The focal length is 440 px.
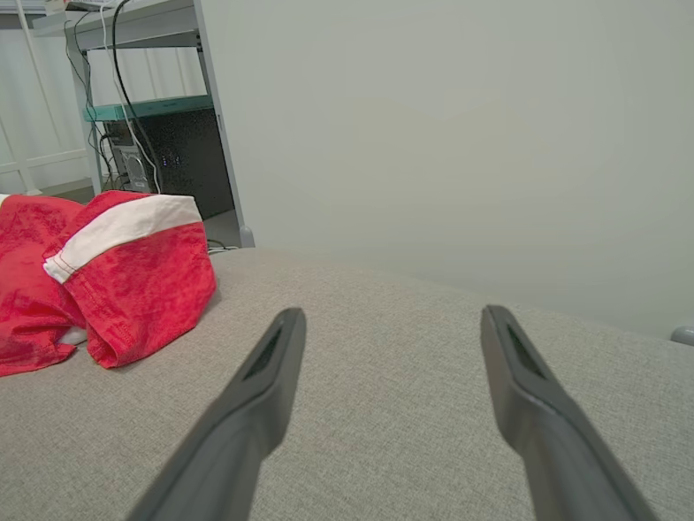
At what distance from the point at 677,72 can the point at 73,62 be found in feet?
6.249

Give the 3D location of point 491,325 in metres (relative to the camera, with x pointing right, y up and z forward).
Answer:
(0.032, -0.014, 0.094)

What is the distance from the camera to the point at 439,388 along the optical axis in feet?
0.983

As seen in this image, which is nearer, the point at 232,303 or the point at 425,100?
the point at 232,303

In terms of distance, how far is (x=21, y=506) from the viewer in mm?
259

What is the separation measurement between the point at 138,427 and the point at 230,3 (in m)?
0.865

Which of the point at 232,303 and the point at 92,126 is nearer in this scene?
the point at 232,303

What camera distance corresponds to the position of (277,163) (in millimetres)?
986

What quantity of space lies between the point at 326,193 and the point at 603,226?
1.741ft

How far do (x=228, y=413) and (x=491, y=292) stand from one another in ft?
2.376

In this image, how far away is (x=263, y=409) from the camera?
8.0 cm

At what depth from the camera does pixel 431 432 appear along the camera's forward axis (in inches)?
10.37

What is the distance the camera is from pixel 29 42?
7.548 ft

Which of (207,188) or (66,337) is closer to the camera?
(66,337)

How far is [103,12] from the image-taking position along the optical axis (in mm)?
1230

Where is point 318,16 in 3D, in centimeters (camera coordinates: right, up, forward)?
(-4.9, 42.3, 78.3)

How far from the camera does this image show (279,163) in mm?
979

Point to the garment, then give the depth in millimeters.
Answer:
[86,282], 391 millimeters
